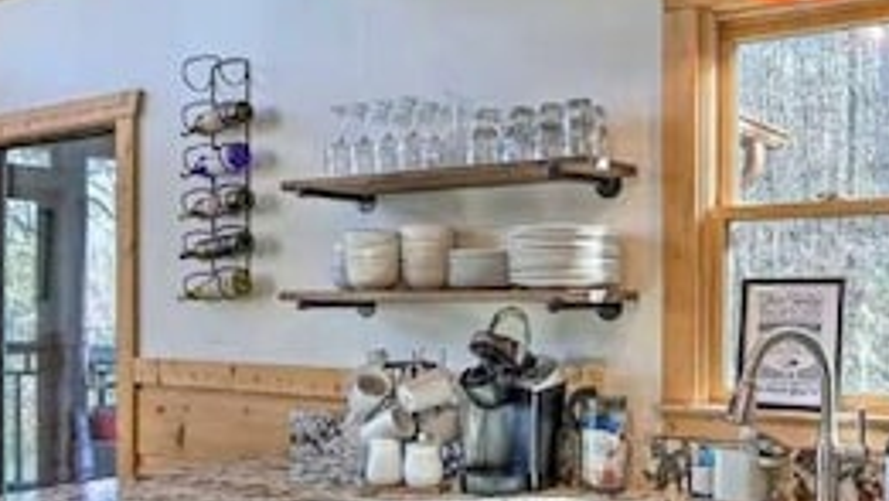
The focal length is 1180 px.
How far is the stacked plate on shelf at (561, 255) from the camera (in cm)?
269.9
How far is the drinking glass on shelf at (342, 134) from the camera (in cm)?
316.4
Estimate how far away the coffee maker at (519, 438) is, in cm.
272.7
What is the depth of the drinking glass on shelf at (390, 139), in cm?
298.8
